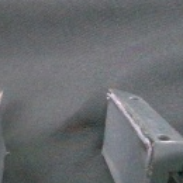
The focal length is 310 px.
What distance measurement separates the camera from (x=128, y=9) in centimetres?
16.1

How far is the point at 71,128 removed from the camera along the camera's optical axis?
0.399 ft

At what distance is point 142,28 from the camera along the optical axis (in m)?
0.158

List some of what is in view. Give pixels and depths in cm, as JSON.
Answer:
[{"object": "dark cloth", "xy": [121, 17], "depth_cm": 15.8}]

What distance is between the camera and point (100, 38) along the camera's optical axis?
151 millimetres

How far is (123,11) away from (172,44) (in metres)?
0.028

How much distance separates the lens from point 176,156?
0.246 feet

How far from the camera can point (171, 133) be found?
79mm

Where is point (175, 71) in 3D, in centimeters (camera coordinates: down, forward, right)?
(-0.9, 14.5, 3.5)

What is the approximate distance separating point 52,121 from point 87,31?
0.054 metres

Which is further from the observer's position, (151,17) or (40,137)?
(151,17)

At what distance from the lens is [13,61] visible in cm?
13.6

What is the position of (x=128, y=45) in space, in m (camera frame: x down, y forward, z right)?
(-0.021, 0.151, 0.016)

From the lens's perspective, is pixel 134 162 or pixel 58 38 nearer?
pixel 134 162

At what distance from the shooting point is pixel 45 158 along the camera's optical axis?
0.113 metres

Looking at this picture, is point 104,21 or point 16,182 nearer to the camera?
point 16,182

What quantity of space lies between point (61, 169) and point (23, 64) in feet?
0.170

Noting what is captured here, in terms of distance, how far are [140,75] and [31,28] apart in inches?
2.14
